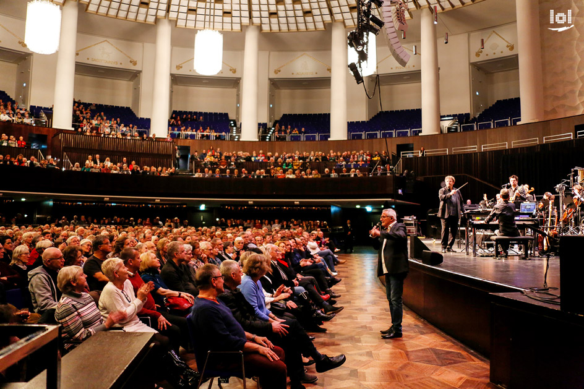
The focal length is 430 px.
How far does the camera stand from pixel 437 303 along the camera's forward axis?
202 inches

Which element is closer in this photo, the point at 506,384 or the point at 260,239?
the point at 506,384

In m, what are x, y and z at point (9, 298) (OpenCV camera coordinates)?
(-2.50, 0.92, 3.79)

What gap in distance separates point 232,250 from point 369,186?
1124 cm

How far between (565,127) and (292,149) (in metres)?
11.6

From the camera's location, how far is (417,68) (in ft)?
76.0

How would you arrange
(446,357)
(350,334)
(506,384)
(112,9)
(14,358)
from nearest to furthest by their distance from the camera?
(14,358) < (506,384) < (446,357) < (350,334) < (112,9)

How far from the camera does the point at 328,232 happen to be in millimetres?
16406

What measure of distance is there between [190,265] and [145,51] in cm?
2214

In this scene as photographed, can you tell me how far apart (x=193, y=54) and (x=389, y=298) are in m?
22.5

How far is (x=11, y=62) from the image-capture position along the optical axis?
22625mm

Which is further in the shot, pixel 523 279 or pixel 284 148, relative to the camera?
pixel 284 148

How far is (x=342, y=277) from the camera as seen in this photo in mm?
9383

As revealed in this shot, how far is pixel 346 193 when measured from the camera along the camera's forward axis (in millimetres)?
17422

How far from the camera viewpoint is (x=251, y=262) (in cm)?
354

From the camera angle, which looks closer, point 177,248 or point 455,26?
point 177,248

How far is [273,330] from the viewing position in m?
3.26

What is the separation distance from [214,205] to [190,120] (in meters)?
7.71

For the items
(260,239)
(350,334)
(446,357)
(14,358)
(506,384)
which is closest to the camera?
(14,358)

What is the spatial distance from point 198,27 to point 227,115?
5495 millimetres

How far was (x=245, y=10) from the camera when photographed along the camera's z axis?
2156cm

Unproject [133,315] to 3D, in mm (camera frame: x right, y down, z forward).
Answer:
(-1153, 876, 3113)

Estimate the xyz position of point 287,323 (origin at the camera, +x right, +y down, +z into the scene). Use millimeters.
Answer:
(-33, 1067, 3537)
